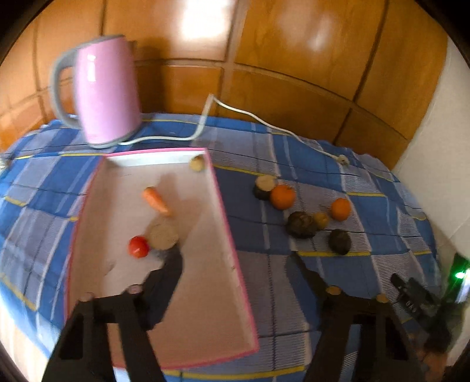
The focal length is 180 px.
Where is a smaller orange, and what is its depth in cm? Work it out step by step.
Pixel: (283, 195)
Endpoints: (279, 209), (285, 184)
Apparent span = sqrt((285 - 279)^2 + (209 - 184)^2) = 26 px
True span: about 4.0 cm
Depth = focal length * true span / apparent span = 180 * 4.0 / 26 = 27.7 cm
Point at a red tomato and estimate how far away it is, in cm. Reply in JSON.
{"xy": [137, 248], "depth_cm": 16.8}
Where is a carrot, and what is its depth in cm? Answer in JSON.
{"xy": [150, 195], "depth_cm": 22.1}
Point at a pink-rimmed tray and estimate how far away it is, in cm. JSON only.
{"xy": [208, 324], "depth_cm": 15.2}
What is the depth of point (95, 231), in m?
0.185
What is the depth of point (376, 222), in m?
0.312
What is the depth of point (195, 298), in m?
0.167
